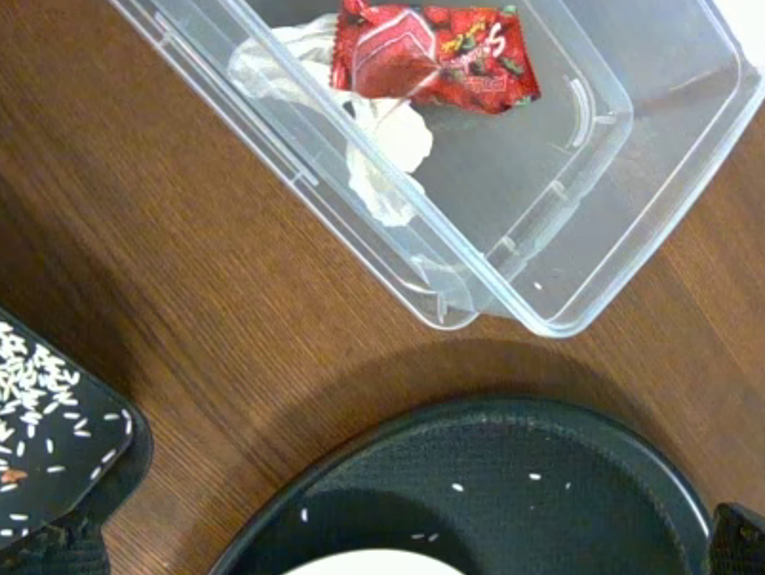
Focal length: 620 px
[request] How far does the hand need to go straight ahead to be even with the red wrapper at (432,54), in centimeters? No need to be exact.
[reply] 26 cm
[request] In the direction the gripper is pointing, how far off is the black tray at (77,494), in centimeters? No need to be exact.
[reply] 14 cm
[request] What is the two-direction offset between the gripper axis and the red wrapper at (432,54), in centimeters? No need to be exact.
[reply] Right 1 cm; up 6 cm
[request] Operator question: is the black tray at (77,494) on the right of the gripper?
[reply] No
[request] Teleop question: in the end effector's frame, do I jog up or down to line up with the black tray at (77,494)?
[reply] Down
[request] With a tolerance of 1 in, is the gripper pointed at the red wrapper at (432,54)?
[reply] No
